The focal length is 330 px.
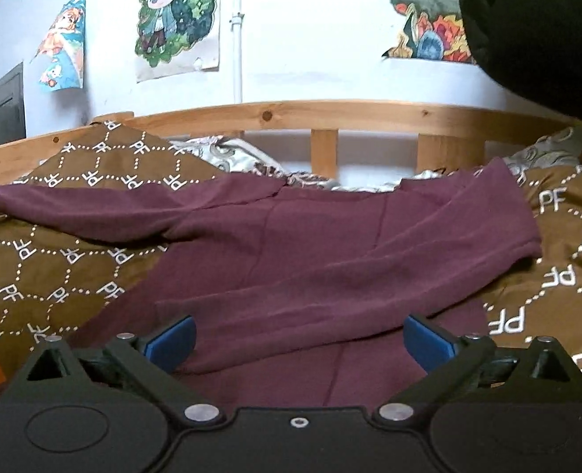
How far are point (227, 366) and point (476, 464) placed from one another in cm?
22.2

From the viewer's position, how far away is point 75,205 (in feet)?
1.351

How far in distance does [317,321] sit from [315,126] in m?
0.396

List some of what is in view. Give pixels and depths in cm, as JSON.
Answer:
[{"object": "maroon shirt", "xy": [318, 259], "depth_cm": 33.2}, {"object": "brown quilt", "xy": [43, 268], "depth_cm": 34.0}]

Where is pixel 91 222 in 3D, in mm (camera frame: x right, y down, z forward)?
(-270, -19, 391)

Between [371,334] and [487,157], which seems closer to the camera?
[371,334]

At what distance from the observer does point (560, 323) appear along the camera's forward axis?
0.180m

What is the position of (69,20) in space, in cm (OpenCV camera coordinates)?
(-64.8, -62.3, 64.3)

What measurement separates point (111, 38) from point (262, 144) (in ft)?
1.896

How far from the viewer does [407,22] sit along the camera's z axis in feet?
1.631

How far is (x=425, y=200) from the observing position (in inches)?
13.67

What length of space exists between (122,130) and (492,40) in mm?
601

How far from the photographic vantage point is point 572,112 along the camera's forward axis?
25.1 centimetres

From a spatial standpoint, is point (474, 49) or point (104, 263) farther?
point (104, 263)

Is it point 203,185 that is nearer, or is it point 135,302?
point 135,302

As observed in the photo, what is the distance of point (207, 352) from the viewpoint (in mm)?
250

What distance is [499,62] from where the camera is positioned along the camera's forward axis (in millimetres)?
265

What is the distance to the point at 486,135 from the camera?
1.528 ft
